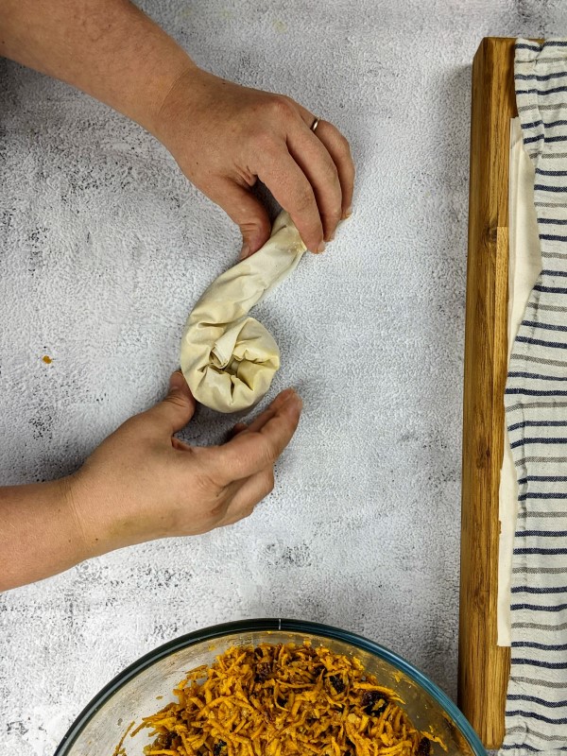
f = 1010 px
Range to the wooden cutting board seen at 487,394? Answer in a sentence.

From where the picture was taken, the wooden cutting board seen at 487,394 is about 684 millimetres away.

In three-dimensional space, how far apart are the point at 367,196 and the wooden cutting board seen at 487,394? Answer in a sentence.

The distance from the point at 367,196 to the wooden cutting board seen at 487,394 is 163 millimetres.

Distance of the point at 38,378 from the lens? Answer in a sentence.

The z-distance from the camera to the point at 38,378 is 716 millimetres.

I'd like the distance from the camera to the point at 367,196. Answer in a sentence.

From the viewpoint of this photo, the point at 367,196 is 714 millimetres away.

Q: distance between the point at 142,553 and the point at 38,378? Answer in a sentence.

The distance separating the point at 142,553 and the point at 38,378 is roughly 144 millimetres.

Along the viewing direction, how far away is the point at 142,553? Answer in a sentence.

The photo places the point at 142,553 at a depth of 718 millimetres.

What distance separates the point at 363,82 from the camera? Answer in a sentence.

From where the picture was taken, the point at 363,82 is about 714 millimetres away.

